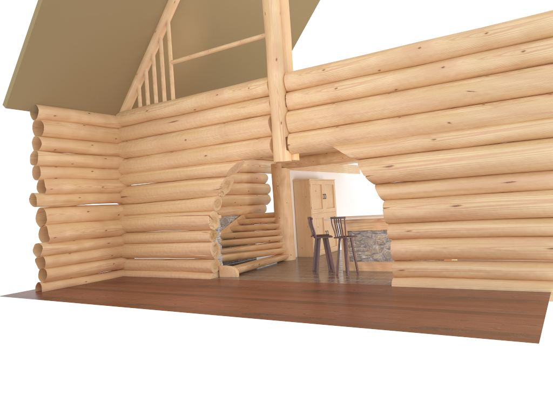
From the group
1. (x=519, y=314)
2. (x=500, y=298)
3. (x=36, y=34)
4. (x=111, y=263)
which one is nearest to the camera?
(x=519, y=314)

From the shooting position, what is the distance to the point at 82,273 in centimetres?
1203

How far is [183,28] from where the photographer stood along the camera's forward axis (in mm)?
12942

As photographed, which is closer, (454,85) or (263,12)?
(454,85)

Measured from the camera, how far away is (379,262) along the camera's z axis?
1099 centimetres

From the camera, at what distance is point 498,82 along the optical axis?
801cm

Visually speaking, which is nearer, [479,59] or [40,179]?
[479,59]

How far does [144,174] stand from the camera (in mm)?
12641

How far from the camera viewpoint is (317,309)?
746cm

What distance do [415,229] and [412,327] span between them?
10.1 feet

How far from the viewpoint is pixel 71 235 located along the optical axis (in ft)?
38.5

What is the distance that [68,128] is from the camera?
11778 millimetres

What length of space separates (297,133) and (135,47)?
517 centimetres

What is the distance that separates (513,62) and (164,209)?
849 centimetres

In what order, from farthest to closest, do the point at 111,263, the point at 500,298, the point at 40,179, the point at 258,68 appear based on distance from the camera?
the point at 258,68 > the point at 111,263 > the point at 40,179 > the point at 500,298

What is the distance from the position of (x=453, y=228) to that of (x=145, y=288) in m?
6.64

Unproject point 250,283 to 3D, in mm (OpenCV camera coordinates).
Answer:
(-567, 1656, 10376)

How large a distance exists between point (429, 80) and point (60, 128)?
8509mm

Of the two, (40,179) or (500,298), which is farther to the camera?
(40,179)

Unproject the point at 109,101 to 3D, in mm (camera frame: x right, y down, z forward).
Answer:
(-4431, -2799, 12695)

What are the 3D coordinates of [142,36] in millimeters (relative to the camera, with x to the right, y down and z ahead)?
(-3405, -4337, 12152)

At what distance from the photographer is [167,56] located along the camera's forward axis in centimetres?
1313

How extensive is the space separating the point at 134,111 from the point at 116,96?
605mm
